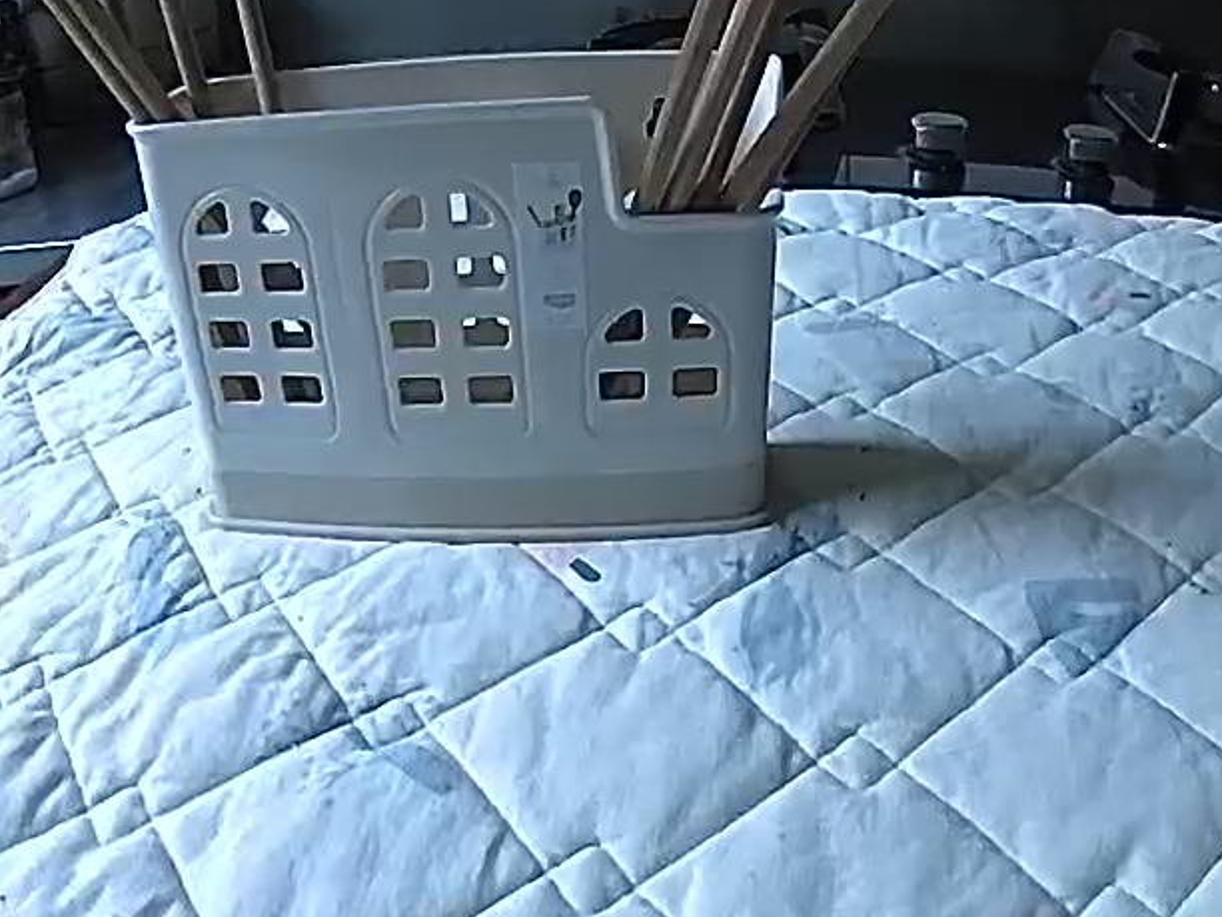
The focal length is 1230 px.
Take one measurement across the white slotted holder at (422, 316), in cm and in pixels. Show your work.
Real span: about 15.7 cm
Edge pixels: (450, 59), (460, 537)
Span in the image = sqrt((460 - 450)^2 + (537 - 59)^2) = 478 px
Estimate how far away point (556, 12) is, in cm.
111.3
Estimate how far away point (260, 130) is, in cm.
32.1
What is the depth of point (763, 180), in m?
0.335
